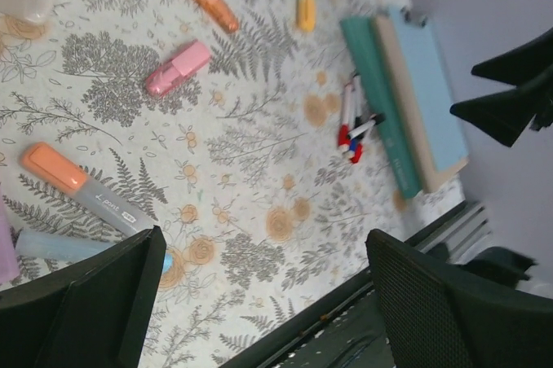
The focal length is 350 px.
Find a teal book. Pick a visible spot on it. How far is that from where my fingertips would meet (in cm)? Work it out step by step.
Where the fingertips would meet: pixel (263, 233), depth ≈ 14.9 cm
Teal book: pixel (356, 25), depth ≈ 55.5 cm
Ahead = object depth - fingertip depth = 55.5 - 14.9 = 40.6 cm
Right of the fingertips ≈ 14.3 cm
Down from the fingertips ≈ -27.9 cm
Straight-line distance = √(ahead² + right² + down²) = √(40.6² + 14.3² + (-27.9)²) = 51.3 cm
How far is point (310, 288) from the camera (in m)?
0.436
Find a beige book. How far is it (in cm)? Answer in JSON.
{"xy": [433, 177], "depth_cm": 61.1}
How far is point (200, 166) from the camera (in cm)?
36.6
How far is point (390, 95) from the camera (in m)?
0.581
